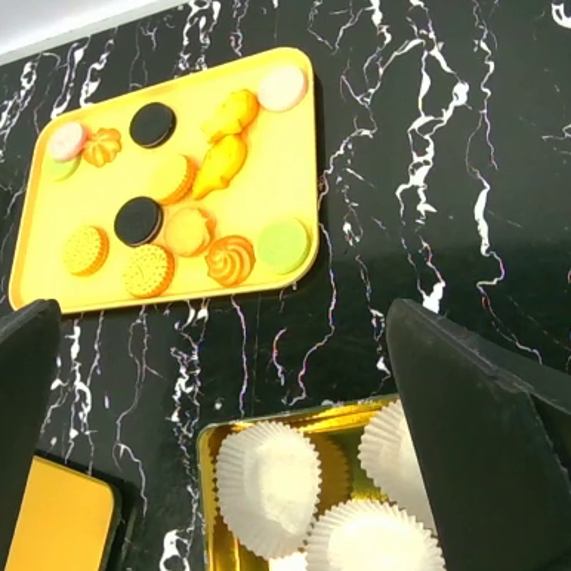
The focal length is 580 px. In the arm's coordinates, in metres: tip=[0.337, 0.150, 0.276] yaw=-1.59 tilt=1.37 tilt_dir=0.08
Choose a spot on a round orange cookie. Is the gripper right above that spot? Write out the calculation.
Round orange cookie: at (148, 274)
Where the gripper would land: (420, 440)
Error right in the image ~ -0.195 m
Error up in the image ~ 0.144 m
Image right, in the arm's axes = (cos(yaw), sin(yaw)) = (cos(-1.59), sin(-1.59)) = (-0.019, -1.000)
Image up, in the arm's axes = (-sin(yaw), cos(yaw)) = (1.000, -0.019)
Move = error right * image right + error up * image up = -0.195 * (-0.019, -1.000) + 0.144 * (1.000, -0.019) = (0.148, 0.192) m
Goal = tip + move = (0.337, 0.150) + (0.148, 0.192) = (0.485, 0.342) m
Distance to move = sqrt(0.148**2 + 0.192**2) = 0.242 m
Lined up (within 0.02 m)? 0.242 >= 0.02, so no
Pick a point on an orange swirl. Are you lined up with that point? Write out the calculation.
Orange swirl: at (230, 259)
Where the gripper would land: (420, 440)
Error right in the image ~ -0.119 m
Error up in the image ~ 0.141 m
Image right, in the arm's axes = (cos(yaw), sin(yaw)) = (cos(-1.59), sin(-1.59)) = (-0.019, -1.000)
Image up, in the arm's axes = (-sin(yaw), cos(yaw)) = (1.000, -0.019)
Move = error right * image right + error up * image up = -0.119 * (-0.019, -1.000) + 0.141 * (1.000, -0.019) = (0.143, 0.116) m
Goal = tip + move = (0.337, 0.150) + (0.143, 0.116) = (0.480, 0.266) m
Distance to move = sqrt(0.143**2 + 0.116**2) = 0.184 m
Lined up (within 0.02 m)? 0.184 >= 0.02, so no
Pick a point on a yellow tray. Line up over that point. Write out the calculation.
Yellow tray: at (275, 182)
Where the gripper would land: (420, 440)
Error right in the image ~ -0.081 m
Error up in the image ~ 0.204 m
Image right, in the arm's axes = (cos(yaw), sin(yaw)) = (cos(-1.59), sin(-1.59)) = (-0.019, -1.000)
Image up, in the arm's axes = (-sin(yaw), cos(yaw)) = (1.000, -0.019)
Move = error right * image right + error up * image up = -0.081 * (-0.019, -1.000) + 0.204 * (1.000, -0.019) = (0.206, 0.077) m
Goal = tip + move = (0.337, 0.150) + (0.206, 0.077) = (0.543, 0.227) m
Distance to move = sqrt(0.206**2 + 0.077**2) = 0.220 m
Lined up before moving (within 0.02 m)? 0.220 >= 0.02, so no
